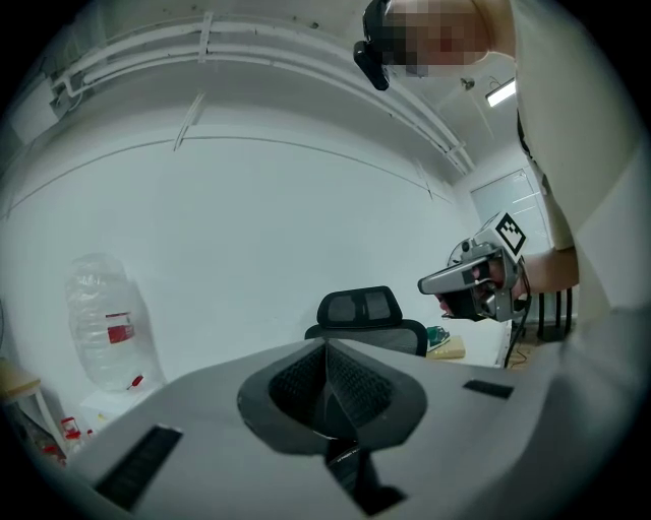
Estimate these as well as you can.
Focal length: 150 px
the depth at the point at [376, 334] (millimetres)? A rough figure will do. around 622 millimeters
From the camera, how far is the point at [313, 321] (millimetres)? A rough figure will do. around 752 millimeters
What is the distance between the point at [362, 313] and the point at [318, 255], measured point to point (millimetres)? A rough figure will do. around 382 millimeters
Give me the range from the camera to the point at [318, 255]. Give it in millimetres. A rough figure will do. around 842 millimeters
Range to the point at [298, 179] (millimetres)? A rough figure will do. around 886 millimeters
